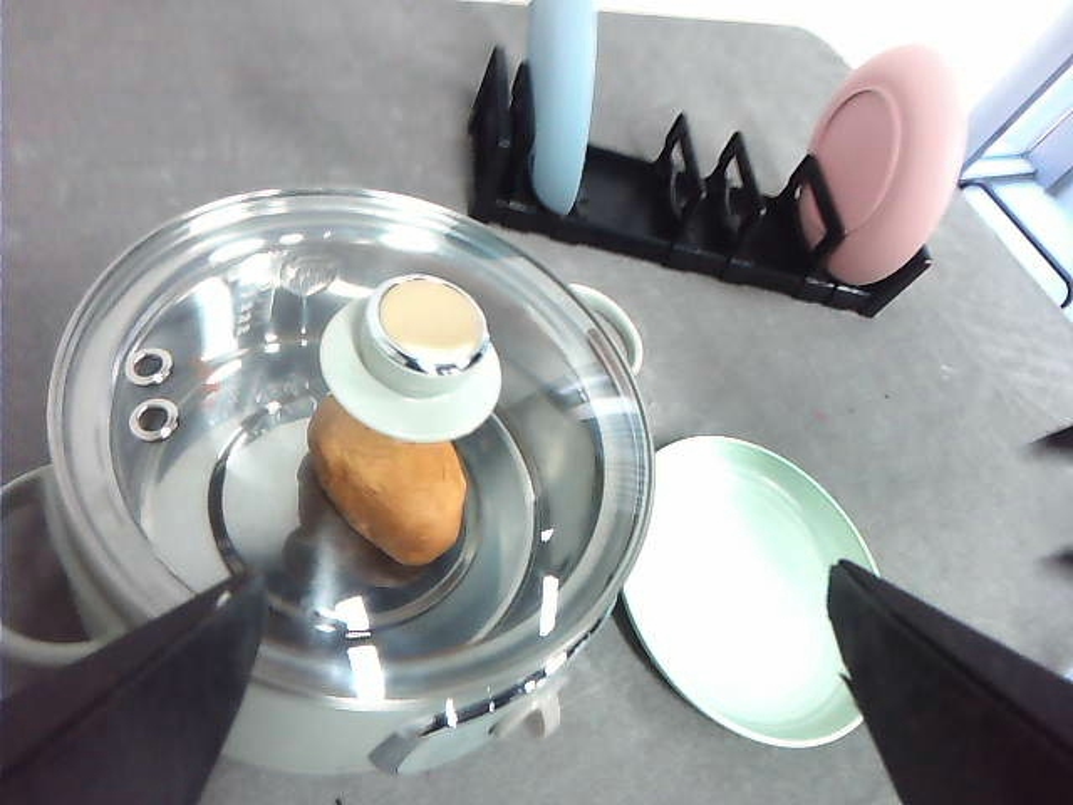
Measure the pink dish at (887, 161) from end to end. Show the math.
Real size ≈ 17.6 cm
Edge pixels: (877, 54), (903, 265)
Size in the image = √((903 - 877)² + (265 - 54)²) = 213 px
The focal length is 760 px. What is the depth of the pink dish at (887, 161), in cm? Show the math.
Depth = focal length · real size / size in the image = 760 · 17.6 / 213 = 62.8 cm
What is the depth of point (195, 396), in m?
0.367
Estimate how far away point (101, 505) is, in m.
0.265
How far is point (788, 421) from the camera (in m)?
0.622
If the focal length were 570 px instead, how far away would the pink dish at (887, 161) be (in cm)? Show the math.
Depth = focal length · real size / size in the image = 570 · 17.6 / 213 = 47.1 cm
